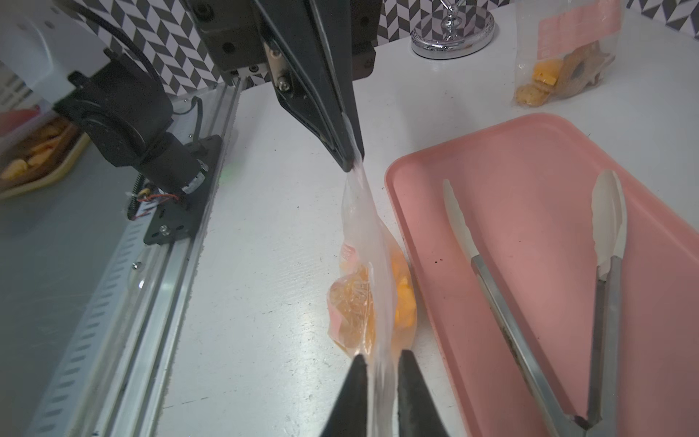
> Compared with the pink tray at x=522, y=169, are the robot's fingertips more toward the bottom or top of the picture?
The robot's fingertips are nearer the bottom of the picture than the pink tray at x=522, y=169.
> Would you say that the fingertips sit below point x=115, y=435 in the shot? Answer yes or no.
No.
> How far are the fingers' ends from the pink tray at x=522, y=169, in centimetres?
Looks like 28.4 centimetres.
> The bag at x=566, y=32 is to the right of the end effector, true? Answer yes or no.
yes
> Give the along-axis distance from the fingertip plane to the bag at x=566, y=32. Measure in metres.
Roughly 0.295 metres.
